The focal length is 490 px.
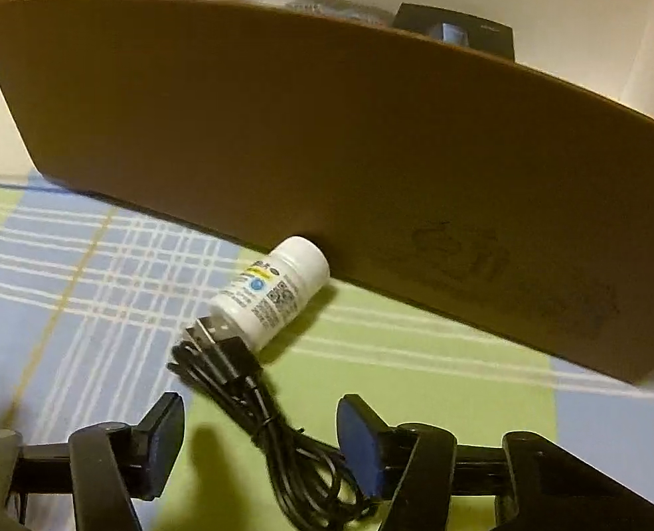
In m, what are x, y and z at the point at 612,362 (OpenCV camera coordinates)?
(0.125, 0.040, 0.187)

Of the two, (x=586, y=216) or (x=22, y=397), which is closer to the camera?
(x=586, y=216)

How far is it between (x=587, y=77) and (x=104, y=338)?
1.201 ft

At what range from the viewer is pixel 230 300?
0.601ft

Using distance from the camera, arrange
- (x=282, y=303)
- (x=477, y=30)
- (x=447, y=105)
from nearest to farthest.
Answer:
(x=447, y=105)
(x=282, y=303)
(x=477, y=30)

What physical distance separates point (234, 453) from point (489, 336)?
11.6 centimetres

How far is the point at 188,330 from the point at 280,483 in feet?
0.216

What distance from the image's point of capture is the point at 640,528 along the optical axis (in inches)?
2.17

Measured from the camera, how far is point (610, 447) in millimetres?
174

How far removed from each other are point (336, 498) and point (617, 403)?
132 millimetres

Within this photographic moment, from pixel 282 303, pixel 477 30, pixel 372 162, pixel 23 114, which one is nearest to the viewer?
pixel 372 162

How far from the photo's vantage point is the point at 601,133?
0.392 feet

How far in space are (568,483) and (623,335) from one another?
126mm

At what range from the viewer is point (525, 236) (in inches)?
6.27

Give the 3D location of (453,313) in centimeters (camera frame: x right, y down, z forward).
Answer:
(5.4, 2.0, 20.7)

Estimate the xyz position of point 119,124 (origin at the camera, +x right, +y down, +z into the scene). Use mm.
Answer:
(-88, -62, 195)

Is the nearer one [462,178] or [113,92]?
[462,178]

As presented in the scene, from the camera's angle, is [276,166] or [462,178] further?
[276,166]

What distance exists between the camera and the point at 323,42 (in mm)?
134

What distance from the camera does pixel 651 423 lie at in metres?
0.180

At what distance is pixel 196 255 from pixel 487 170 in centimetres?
13.9

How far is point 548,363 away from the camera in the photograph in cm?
19.9

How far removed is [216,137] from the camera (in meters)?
0.181
